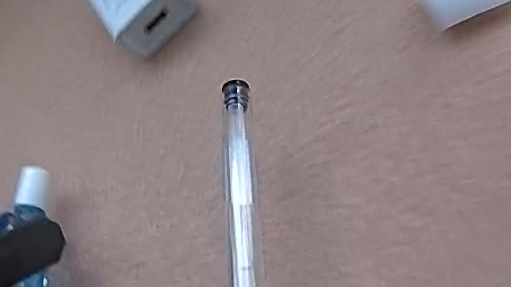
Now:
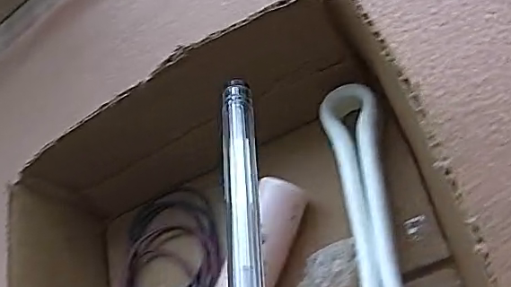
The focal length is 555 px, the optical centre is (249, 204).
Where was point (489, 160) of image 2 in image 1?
out of view
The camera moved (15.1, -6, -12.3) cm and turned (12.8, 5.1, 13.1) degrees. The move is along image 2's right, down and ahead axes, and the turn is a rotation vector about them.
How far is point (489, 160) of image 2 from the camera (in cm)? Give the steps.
Same point in image 1: out of view, so can't triangulate
Estimated depth ≈ 19.2 cm
